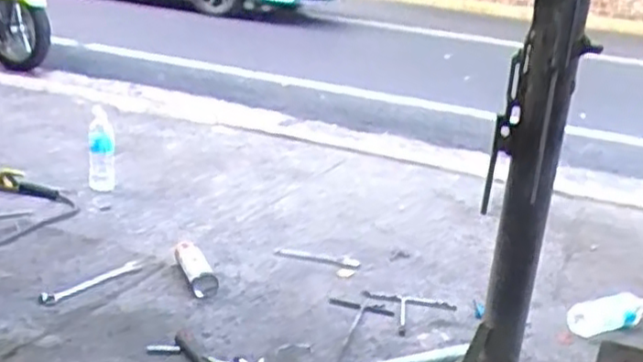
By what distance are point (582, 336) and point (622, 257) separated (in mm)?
651

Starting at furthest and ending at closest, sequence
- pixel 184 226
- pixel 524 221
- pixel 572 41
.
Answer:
pixel 184 226, pixel 524 221, pixel 572 41

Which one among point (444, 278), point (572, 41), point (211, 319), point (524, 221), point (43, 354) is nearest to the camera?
point (572, 41)

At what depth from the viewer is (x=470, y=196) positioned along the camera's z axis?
263.9 cm

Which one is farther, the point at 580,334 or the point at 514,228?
the point at 580,334

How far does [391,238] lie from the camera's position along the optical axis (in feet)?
7.21

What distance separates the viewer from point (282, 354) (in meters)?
1.56

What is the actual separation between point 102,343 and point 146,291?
268 millimetres

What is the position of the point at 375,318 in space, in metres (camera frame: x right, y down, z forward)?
(0.135, 0.340, 1.730)

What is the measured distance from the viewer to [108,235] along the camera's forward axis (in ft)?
6.62

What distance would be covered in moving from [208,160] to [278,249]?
94.2cm

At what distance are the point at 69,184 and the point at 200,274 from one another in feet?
3.55

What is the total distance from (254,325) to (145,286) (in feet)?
1.13

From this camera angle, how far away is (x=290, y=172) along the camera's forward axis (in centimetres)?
279.5

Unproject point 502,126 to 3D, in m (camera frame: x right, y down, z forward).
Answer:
(0.329, -0.100, 1.256)

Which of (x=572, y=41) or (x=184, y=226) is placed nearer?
(x=572, y=41)

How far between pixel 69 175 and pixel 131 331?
1.30 meters

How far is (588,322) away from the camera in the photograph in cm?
172.1

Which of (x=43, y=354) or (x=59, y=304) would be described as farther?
(x=59, y=304)

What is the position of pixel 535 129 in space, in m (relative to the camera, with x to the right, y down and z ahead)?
(0.384, -0.092, 1.237)

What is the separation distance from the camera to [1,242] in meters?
2.08

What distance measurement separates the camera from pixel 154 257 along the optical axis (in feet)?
6.58

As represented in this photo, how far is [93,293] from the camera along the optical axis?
1.76 m
